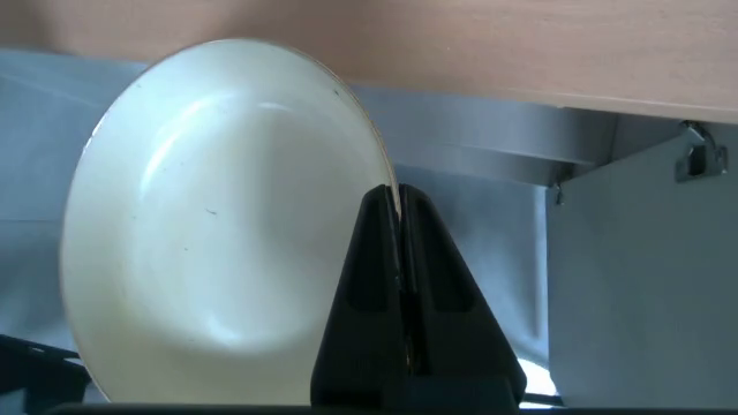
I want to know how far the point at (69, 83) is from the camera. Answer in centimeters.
62.2 centimeters
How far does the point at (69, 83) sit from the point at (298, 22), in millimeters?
599 millimeters
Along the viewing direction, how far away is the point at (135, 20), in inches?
10.7 inches
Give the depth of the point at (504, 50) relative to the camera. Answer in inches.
8.2 inches
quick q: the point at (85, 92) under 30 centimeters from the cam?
no
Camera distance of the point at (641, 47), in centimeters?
19.1 centimeters
